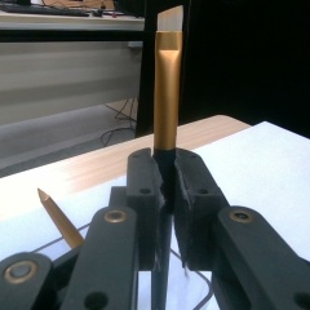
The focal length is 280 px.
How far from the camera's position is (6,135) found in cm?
158.3

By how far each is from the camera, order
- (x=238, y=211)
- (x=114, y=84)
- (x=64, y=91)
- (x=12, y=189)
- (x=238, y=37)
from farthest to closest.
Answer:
(x=114, y=84) > (x=64, y=91) > (x=238, y=37) > (x=12, y=189) > (x=238, y=211)

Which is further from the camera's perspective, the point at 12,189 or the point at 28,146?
the point at 28,146

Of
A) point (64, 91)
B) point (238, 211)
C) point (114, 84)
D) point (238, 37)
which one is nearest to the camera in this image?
point (238, 211)

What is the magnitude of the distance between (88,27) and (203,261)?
150.7cm

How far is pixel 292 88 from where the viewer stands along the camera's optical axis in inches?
48.39

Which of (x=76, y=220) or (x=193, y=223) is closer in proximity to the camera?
(x=193, y=223)

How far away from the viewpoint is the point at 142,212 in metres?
0.078

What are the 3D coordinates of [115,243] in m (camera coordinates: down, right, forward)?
(0.019, -0.009, 0.060)

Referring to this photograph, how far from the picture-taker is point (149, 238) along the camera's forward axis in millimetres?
80

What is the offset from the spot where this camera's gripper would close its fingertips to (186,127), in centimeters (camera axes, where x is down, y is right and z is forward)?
(-6.5, 6.2, 46.9)

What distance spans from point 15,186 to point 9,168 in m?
1.255

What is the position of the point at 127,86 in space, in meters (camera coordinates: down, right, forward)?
(-0.459, -0.187, 1.854)

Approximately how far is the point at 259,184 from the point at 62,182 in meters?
0.265

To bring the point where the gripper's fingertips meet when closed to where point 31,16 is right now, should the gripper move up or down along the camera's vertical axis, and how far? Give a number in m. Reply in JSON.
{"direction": "up", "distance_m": 0.628}

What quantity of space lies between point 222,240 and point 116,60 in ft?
5.706

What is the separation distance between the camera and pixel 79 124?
1.913 metres

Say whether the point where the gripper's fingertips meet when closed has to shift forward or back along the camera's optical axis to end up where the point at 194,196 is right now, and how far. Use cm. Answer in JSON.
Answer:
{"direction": "back", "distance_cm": 3.7}

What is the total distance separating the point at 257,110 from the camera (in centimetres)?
137.7

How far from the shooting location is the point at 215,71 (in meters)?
1.507

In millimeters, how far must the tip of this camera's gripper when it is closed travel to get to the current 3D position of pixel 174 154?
15

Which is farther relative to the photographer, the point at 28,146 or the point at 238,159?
the point at 28,146

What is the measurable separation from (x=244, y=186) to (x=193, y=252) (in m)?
0.322

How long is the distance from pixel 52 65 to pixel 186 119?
81.0 centimetres

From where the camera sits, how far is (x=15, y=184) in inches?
13.45

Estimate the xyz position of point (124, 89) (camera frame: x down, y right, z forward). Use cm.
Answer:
(-43.3, -20.4, 185.2)

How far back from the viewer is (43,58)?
1.334 m
